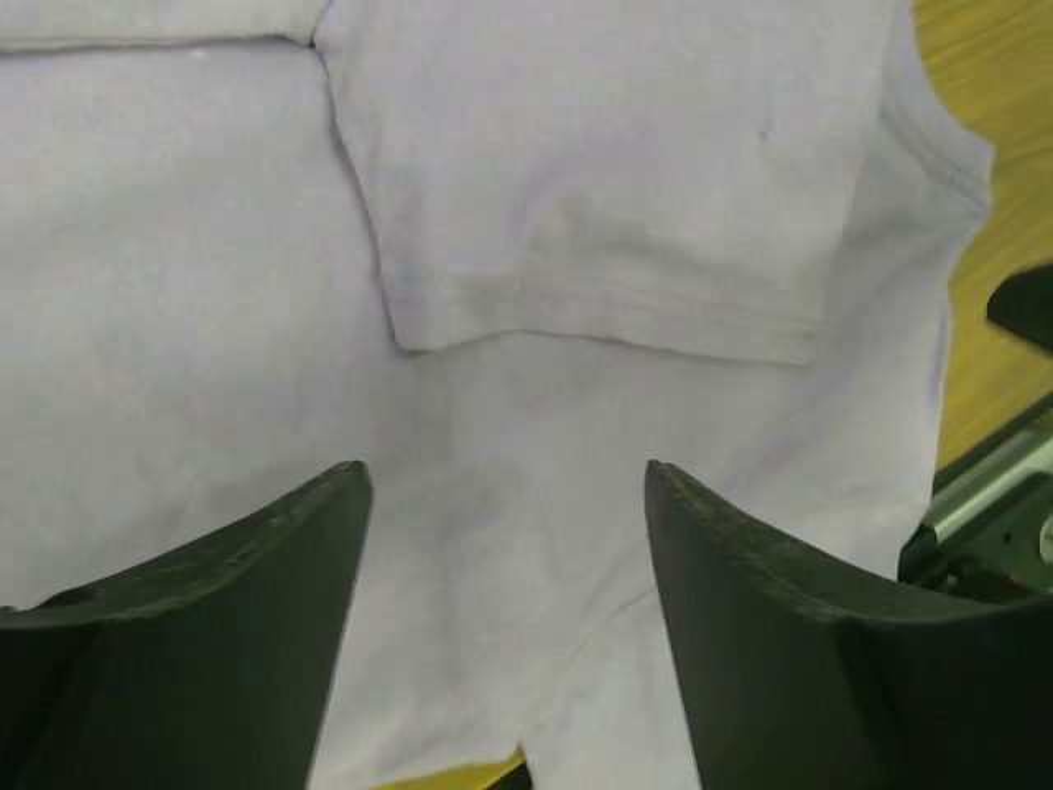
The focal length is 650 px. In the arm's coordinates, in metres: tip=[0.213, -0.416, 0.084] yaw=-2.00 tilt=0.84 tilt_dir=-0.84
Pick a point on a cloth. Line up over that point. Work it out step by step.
Cloth: pixel (203, 354)
Spot straight below the gripper: (431, 430)
Gap right in the picture ≈ -0.065 m
Gap up in the picture ≈ 0.026 m
Picture right, in the arm's axes = (cos(yaw), sin(yaw)) = (cos(-2.00), sin(-2.00)) = (-0.416, -0.909)
Picture up, in the arm's axes = (-sin(yaw), cos(yaw)) = (0.909, -0.416)
Move = gap right × picture right + gap up × picture up = -0.065 × (-0.416, -0.909) + 0.026 × (0.909, -0.416) = (0.051, 0.048) m
Target = tip + move = (0.213, -0.416) + (0.051, 0.048) = (0.264, -0.368) m
Distance to move = √(0.051² + 0.048²) = 0.070 m
Lined up already (within 0.02 m)? 0.070 ≥ 0.02, so no
